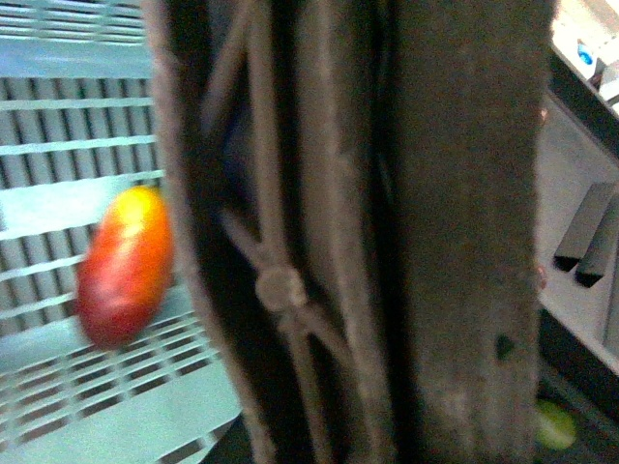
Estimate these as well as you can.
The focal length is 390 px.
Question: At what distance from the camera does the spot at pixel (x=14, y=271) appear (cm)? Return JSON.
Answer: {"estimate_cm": 25.3}

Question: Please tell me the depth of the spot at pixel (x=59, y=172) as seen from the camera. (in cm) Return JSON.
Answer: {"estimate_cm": 26.1}

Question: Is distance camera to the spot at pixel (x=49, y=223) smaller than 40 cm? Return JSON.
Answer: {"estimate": true}

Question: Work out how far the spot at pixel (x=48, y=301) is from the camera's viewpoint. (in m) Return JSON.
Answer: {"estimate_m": 0.263}

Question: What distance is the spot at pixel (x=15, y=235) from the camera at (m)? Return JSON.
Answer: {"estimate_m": 0.248}

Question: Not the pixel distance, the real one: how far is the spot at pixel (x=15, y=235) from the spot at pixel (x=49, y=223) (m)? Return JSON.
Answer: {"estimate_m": 0.020}

